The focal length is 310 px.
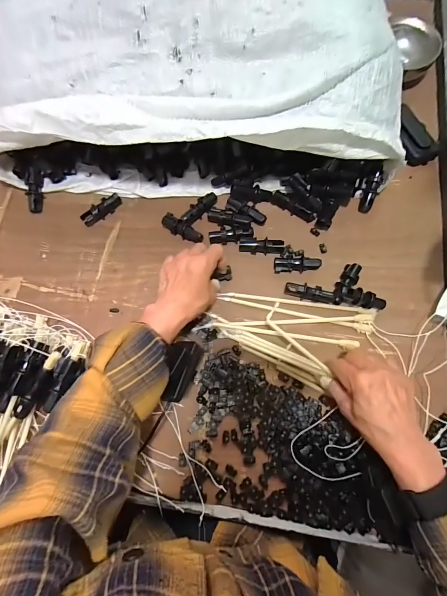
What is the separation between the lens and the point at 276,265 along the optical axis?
0.451m

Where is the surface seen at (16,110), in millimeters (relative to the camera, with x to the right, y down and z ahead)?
(-272, -246, 401)

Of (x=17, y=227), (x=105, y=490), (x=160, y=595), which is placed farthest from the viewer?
(x=17, y=227)

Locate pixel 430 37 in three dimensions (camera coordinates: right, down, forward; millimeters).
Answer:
(330, -414, 487)

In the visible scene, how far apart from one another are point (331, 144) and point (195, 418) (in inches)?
15.56

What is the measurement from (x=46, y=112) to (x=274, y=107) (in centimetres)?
29.2

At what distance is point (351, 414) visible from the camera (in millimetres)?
337

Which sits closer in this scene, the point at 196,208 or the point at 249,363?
the point at 249,363

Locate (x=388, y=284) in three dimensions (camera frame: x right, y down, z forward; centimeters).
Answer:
(24.5, -2.0, 45.5)

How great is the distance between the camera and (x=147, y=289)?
1.493ft

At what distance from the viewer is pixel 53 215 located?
0.490 meters

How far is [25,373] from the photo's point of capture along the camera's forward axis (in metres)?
0.372

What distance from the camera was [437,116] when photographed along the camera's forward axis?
52.0 cm

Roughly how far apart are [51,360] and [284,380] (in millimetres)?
302

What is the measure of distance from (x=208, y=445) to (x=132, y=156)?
430 mm

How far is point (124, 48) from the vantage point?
1.331ft

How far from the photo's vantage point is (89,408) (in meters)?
0.275

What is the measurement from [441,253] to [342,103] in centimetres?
26.0

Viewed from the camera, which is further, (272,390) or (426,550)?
(272,390)

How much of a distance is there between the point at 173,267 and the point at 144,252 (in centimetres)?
11.1

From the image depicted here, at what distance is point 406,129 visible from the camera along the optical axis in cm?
48.8

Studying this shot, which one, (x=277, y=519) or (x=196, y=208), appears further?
(x=196, y=208)

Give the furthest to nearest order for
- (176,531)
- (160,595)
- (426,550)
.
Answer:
(176,531) → (426,550) → (160,595)
